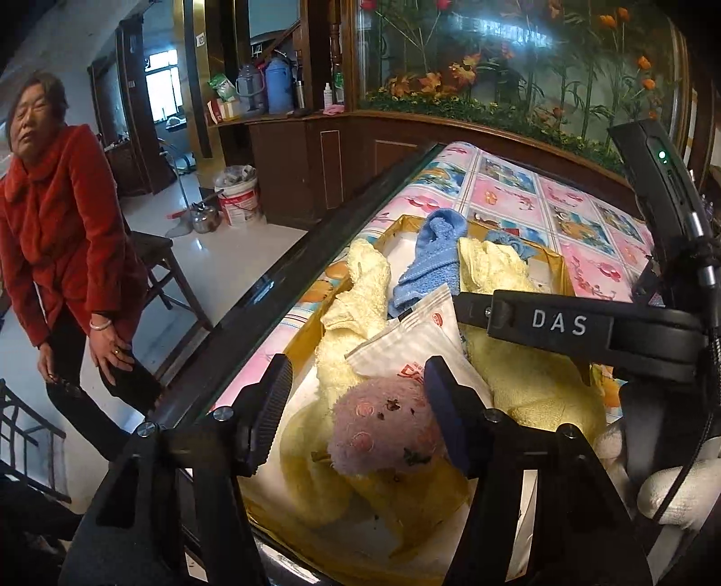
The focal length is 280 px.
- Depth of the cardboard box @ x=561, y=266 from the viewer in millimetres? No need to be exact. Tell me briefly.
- About 221mm from the camera.
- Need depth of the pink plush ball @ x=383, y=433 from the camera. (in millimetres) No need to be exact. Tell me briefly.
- About 103mm from the camera.
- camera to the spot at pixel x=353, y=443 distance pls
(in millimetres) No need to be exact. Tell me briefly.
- I'd estimate 100mm.
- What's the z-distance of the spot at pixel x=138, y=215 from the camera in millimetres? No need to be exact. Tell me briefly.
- The spot at pixel x=138, y=215 sits about 2145mm away.
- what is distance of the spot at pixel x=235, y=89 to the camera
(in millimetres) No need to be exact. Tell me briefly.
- Maybe 1250mm.
